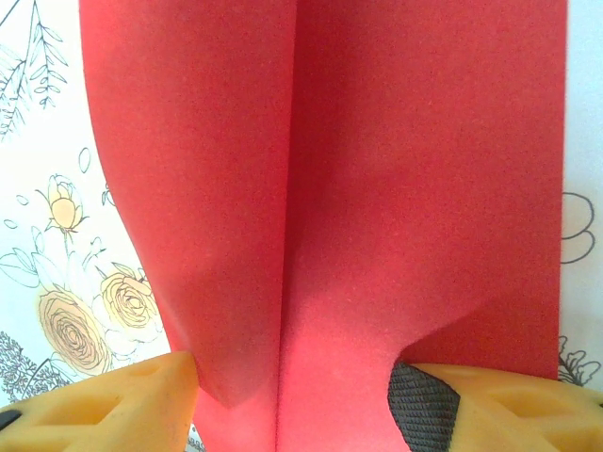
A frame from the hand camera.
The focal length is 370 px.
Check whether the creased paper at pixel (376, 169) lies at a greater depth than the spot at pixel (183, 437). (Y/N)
N.
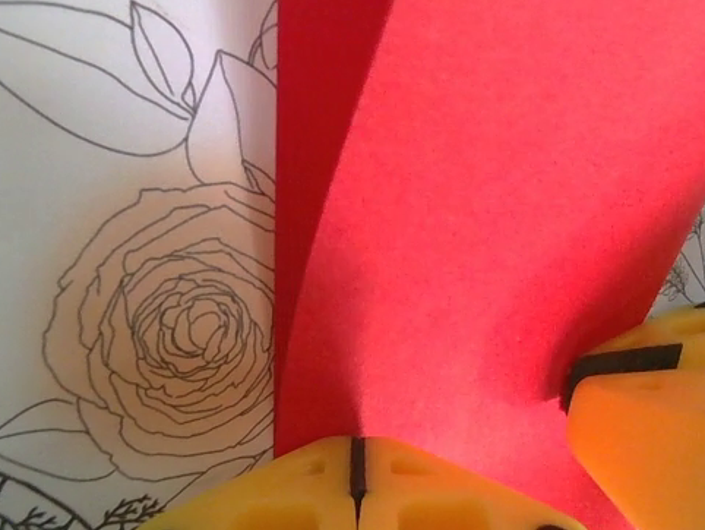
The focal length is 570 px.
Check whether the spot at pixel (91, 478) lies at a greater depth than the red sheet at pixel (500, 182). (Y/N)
N.
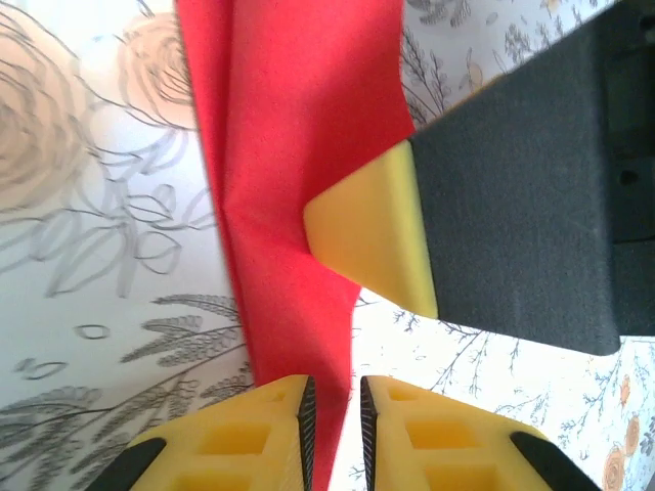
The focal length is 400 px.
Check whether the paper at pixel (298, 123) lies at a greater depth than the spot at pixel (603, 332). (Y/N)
Y.
